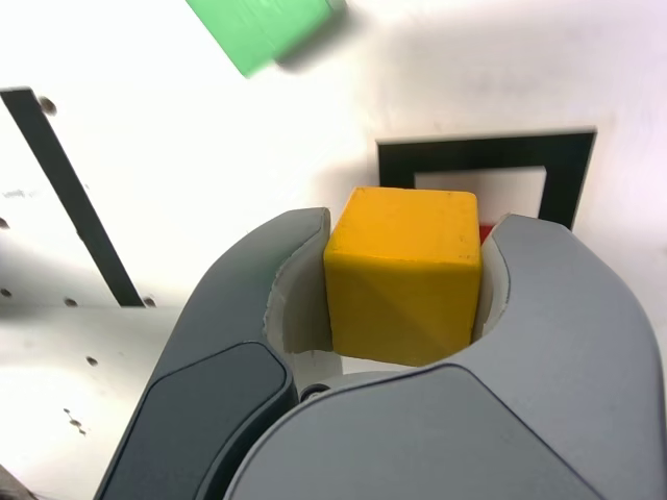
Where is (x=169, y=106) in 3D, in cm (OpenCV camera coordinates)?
(-7.9, -7.1, 19.9)

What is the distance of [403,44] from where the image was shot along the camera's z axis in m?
0.170

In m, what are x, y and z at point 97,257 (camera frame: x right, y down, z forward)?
(-0.153, 0.005, 0.265)

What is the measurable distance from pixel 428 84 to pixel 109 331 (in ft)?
0.929

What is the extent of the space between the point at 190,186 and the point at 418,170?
0.123m

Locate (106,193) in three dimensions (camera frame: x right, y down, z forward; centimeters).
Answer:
(-13.0, -3.3, 23.5)

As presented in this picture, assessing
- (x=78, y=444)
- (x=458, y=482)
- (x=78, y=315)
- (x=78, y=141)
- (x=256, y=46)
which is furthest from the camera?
(x=78, y=444)

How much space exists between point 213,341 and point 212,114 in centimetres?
15.2

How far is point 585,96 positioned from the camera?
172 mm

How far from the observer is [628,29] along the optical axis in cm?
15.7

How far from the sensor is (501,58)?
16.8cm

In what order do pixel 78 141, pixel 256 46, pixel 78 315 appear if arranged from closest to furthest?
pixel 256 46
pixel 78 141
pixel 78 315

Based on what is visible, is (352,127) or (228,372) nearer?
(228,372)

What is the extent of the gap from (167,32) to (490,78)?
143 millimetres

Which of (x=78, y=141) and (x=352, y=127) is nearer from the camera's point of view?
(x=352, y=127)

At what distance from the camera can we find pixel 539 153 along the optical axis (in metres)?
0.189

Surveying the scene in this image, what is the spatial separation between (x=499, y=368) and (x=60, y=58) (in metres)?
0.231

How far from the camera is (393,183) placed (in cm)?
20.7

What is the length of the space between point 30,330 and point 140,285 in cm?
12.6

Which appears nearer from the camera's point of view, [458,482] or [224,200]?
[458,482]

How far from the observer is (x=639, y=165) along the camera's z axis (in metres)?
0.186

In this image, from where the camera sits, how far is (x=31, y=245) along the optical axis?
26.7 cm

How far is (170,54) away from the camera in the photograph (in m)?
0.185
